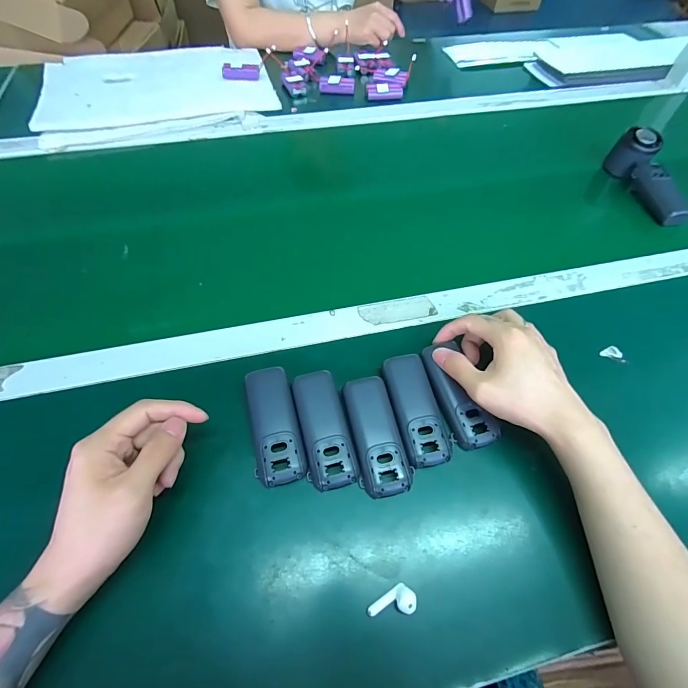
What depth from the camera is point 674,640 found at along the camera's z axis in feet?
0.785

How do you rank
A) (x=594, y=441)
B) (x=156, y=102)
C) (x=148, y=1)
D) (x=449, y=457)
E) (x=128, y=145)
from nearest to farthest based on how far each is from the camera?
(x=594, y=441) → (x=449, y=457) → (x=128, y=145) → (x=156, y=102) → (x=148, y=1)

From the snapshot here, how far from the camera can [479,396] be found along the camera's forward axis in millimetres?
322

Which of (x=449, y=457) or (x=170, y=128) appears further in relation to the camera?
(x=170, y=128)

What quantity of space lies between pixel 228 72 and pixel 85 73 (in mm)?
259

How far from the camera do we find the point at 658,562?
10.01 inches

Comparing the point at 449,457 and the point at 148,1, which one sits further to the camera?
the point at 148,1

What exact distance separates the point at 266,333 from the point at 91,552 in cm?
23.6

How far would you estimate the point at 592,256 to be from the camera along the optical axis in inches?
32.58

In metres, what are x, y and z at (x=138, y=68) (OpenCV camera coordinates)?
(-0.393, -0.529, 0.723)

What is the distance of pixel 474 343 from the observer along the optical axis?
38.1cm

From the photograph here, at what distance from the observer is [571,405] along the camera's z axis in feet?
1.006

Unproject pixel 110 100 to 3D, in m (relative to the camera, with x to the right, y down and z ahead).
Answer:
(-0.413, -0.431, 0.668)

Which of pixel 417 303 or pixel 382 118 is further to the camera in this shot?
pixel 382 118

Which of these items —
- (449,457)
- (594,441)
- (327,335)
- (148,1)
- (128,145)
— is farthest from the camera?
(148,1)

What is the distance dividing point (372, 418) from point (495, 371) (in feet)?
0.382

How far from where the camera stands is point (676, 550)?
25.9cm

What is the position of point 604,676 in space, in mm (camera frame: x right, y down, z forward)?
(235, 299, 340)

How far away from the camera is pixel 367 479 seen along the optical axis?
0.325 meters

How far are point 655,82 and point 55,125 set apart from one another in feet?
3.627

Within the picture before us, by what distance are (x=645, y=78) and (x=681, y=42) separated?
0.403 ft

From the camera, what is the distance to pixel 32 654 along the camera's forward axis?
237mm
